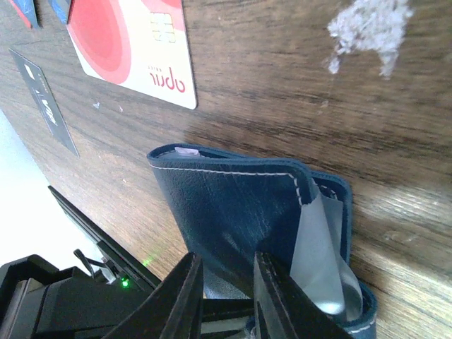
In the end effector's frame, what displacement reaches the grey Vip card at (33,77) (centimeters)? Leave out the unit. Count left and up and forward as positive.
[15.3, 4.7, 14.9]
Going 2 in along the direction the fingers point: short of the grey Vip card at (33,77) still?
Yes
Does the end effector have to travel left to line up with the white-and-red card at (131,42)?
Yes
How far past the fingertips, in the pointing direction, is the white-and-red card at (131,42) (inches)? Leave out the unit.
1.8
